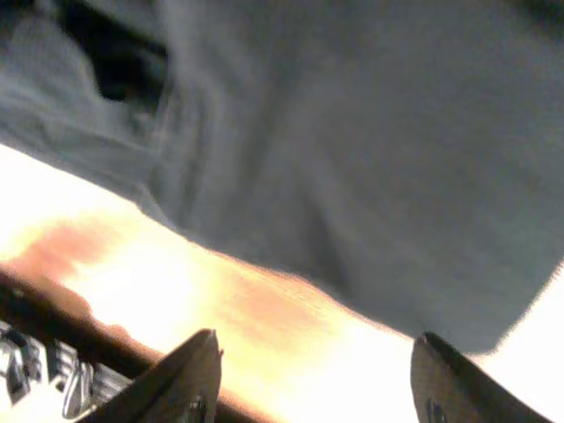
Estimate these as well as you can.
Query: Along the approach direction, how far is the navy garment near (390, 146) past the fingertips?
1) 87 millimeters
2) 351 millimeters
3) 221 millimeters
4) 139 millimeters
Result: 1) 87 millimeters
Query: am I lined up on the navy garment to within 30 millimeters
1) Yes
2) No
Result: 2) No
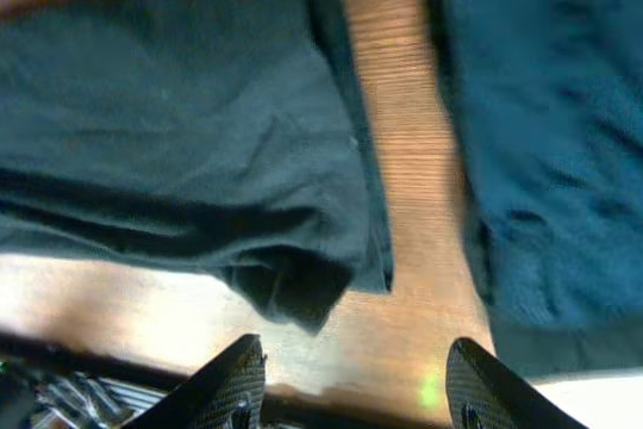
Query: Along the approach direction, how far is the navy garment near (176, 153) past the fingertips?
1) 66 millimeters
2) 127 millimeters
Result: 2) 127 millimeters
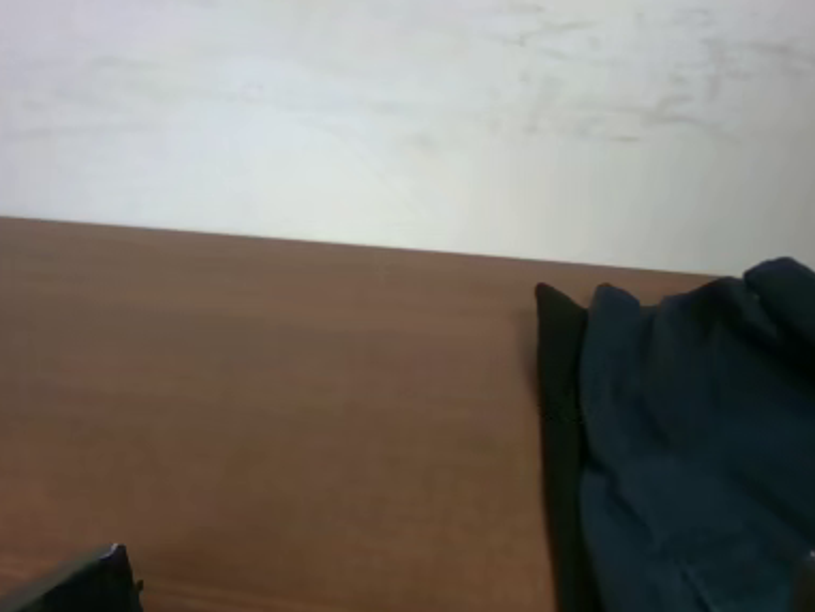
Query: Along the approach direction, how far is the navy garment near (783, 439) past the fingertips?
1) 390 millimeters
2) 258 millimeters
Result: 2) 258 millimeters
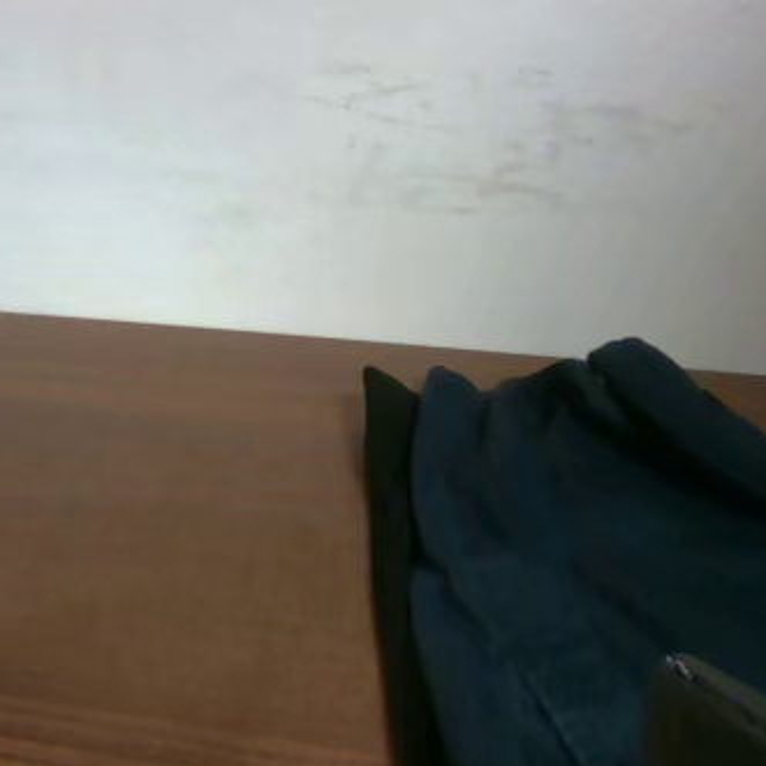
Query: Along the approach direction, how far is the navy garment near (632, 540) past the fingertips?
1) 253 millimeters
2) 792 millimeters
3) 143 millimeters
4) 447 millimeters
Result: 1) 253 millimeters
